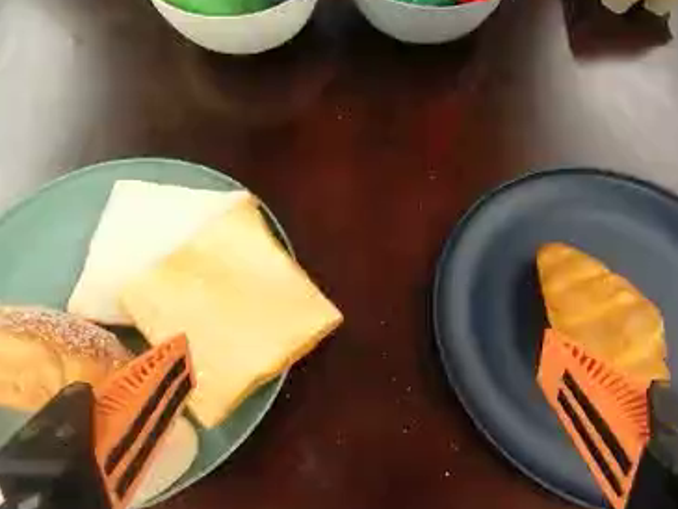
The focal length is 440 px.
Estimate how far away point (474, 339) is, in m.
0.325
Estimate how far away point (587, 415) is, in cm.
14.4
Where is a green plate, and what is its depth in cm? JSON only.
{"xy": [28, 257], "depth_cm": 33.8}
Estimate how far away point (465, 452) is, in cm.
30.1
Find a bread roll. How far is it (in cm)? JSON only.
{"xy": [8, 355], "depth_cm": 25.9}
